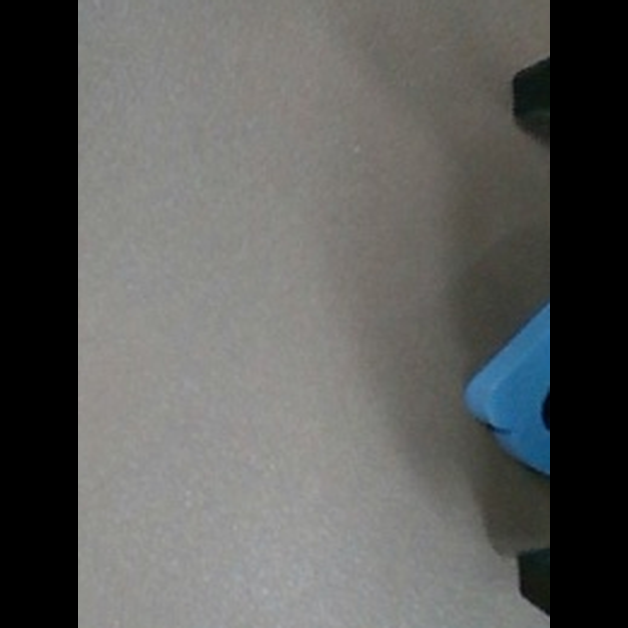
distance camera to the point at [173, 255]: 15 cm
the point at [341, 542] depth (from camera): 16 cm
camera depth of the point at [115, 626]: 15 cm
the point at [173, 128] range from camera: 14 cm
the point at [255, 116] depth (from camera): 14 cm
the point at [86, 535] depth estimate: 15 cm
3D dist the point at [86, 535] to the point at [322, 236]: 6 cm
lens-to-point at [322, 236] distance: 15 cm
